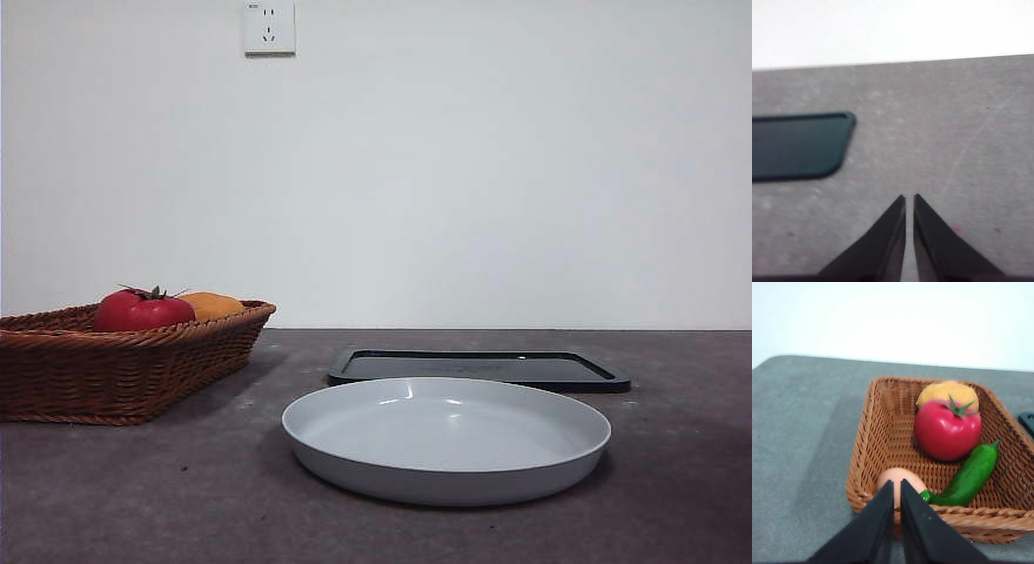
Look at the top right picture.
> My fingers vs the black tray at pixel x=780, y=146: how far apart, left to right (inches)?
7.2 to the left
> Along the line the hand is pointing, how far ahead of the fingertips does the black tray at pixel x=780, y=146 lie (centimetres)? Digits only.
24.7
